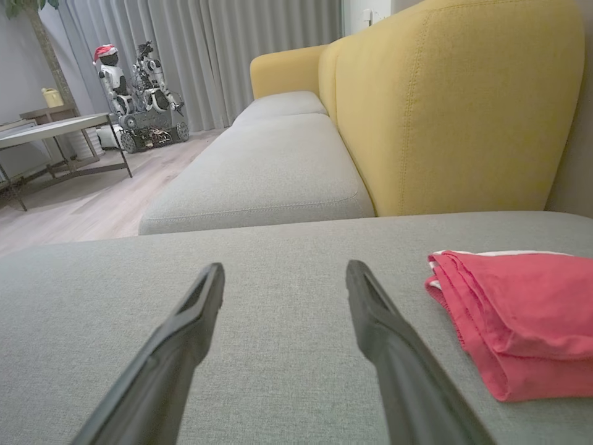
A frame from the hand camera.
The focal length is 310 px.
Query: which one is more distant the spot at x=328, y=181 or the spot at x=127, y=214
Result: The spot at x=127, y=214.
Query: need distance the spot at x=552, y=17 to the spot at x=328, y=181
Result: 45.4 cm.
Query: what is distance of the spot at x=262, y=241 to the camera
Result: 44.9 cm.
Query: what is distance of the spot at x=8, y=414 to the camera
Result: 23.4 cm.
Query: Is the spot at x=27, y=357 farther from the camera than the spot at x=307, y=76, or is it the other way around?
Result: The spot at x=307, y=76.
